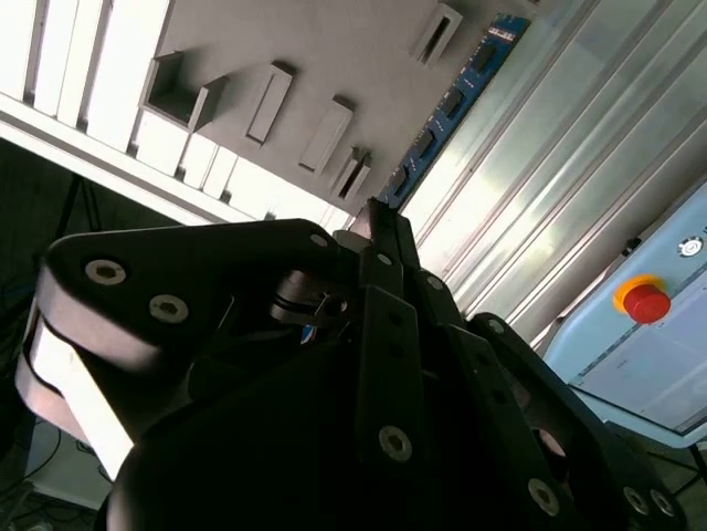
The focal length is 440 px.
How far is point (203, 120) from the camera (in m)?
0.30
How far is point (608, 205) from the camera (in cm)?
34.5
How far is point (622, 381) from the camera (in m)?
0.39
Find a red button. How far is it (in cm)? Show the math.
Location: (646, 303)
Opposite edges: (633, 290), (661, 318)
Apparent size = √((661 − 633)² + (318 − 290)²) = 40 px
Real size ≈ 2.9 cm
Depth = focal length × real size / apparent size = 440 × 2.9 / 40 = 31.9 cm
